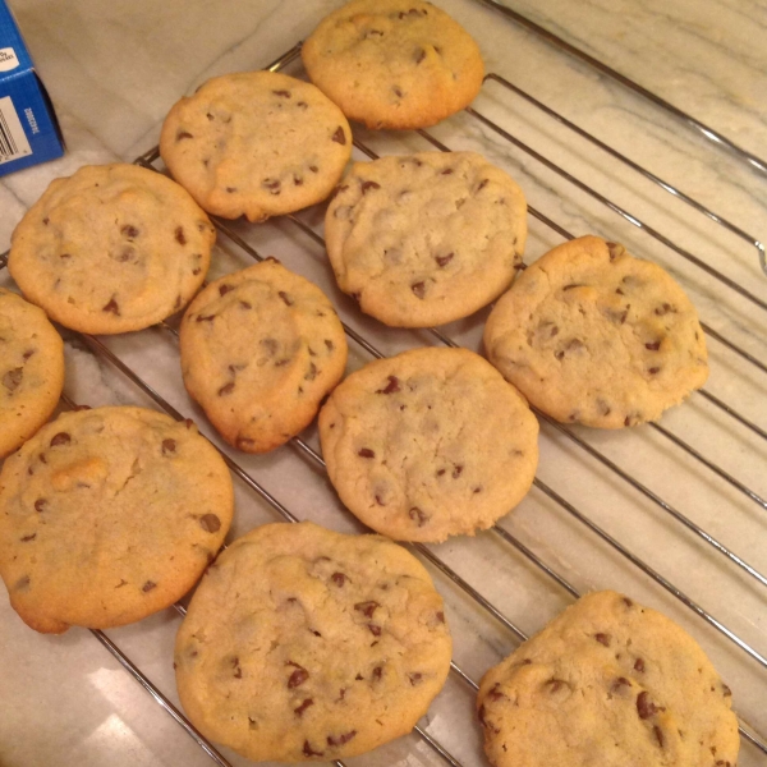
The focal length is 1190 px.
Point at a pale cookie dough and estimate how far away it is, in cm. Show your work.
Location: (311, 644)
Edges: (178, 667), (444, 621)
Apparent size = √((444 − 178)² + (667 − 621)²) = 270 px
Real size ≈ 7.9 cm
Depth = focal length × real size ÷ apparent size = 1190 × 7.9 ÷ 270 = 34.8 cm
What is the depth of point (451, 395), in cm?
38.2
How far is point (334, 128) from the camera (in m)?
0.42
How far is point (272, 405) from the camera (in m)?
0.37
